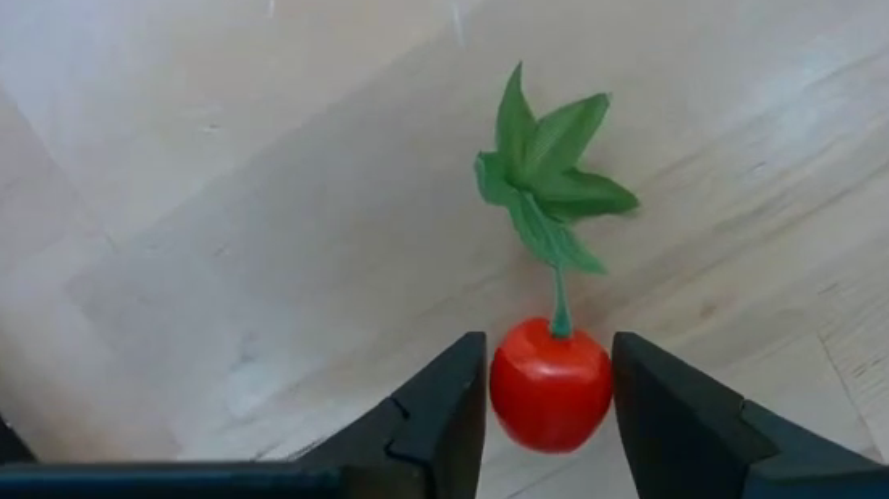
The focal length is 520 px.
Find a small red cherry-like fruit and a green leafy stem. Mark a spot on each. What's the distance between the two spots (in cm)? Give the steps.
Small red cherry-like fruit: at (548, 371), depth ≈ 9.7 cm
Green leafy stem: at (533, 182), depth ≈ 10.0 cm
Offset across the image ≈ 3.5 cm
Depth offset = 10.0 − 9.7 = 0.3 cm
Distance = √(offset across the image² + depth offset²) = √(3.5² + 0.3²) = 3.5 cm
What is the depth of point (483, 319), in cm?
11.3
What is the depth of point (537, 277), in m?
0.111
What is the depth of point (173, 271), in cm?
11.4
